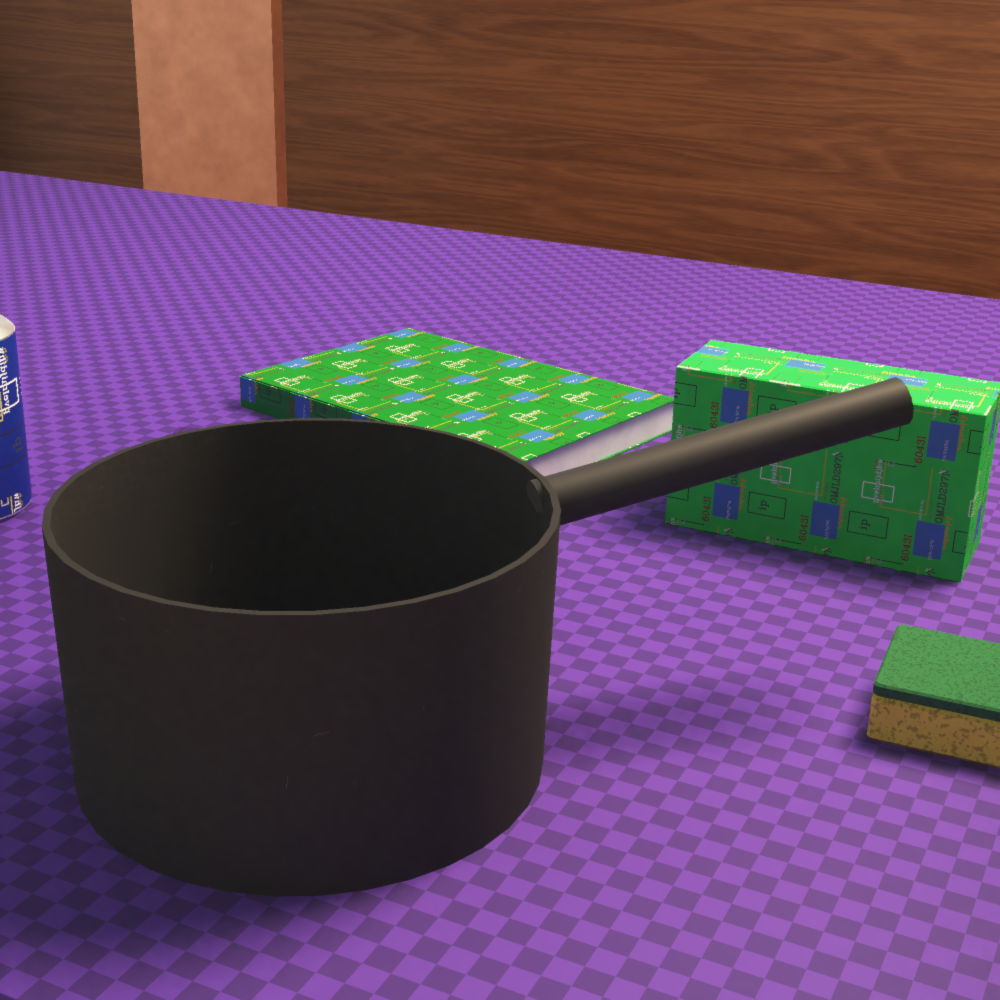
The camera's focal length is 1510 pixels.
estimated depth of the surface at (806, 436): 641 mm
true distance the pot @ (346, 694) to the book @ (465, 398): 512 mm
d(the surface at (657, 485), the box @ (850, 486)): 228 mm
Distance (the surface at (139, 973), the surface at (255, 566)): 232 mm
further back: the pot @ (346, 694) or the box @ (850, 486): the box
